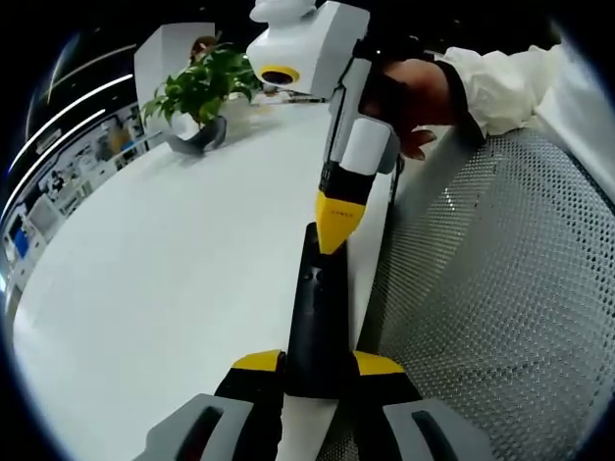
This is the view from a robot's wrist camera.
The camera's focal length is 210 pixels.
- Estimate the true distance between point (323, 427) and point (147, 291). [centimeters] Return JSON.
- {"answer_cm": 20}
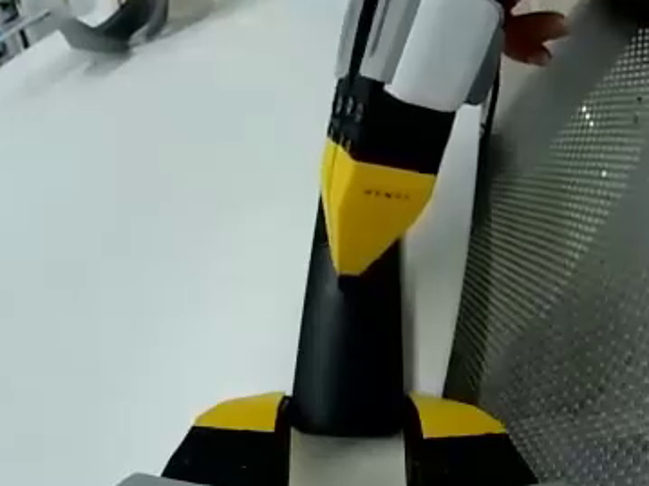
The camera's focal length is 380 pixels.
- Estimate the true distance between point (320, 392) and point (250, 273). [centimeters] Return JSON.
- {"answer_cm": 7}
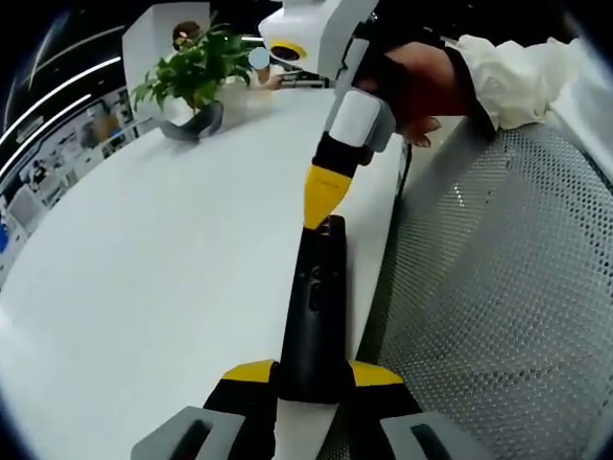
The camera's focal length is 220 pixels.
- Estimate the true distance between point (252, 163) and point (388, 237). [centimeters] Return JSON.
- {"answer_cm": 23}
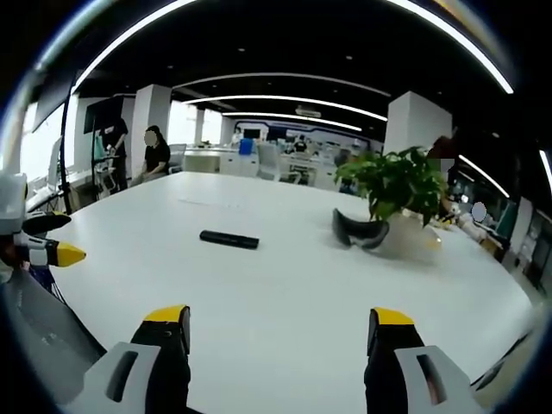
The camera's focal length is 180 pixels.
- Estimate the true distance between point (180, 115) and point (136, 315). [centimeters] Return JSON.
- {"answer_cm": 609}
